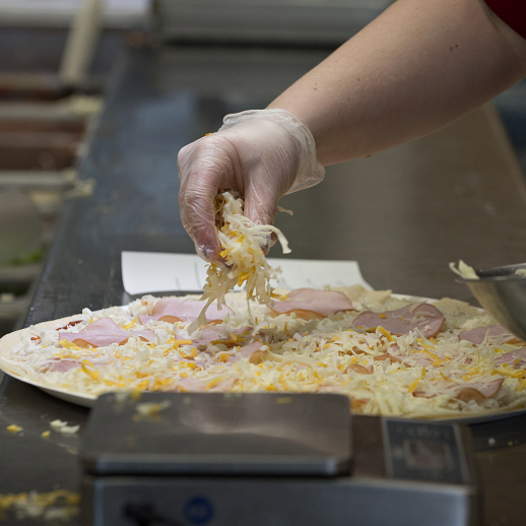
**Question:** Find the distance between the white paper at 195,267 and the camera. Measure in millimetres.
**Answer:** 1081 mm

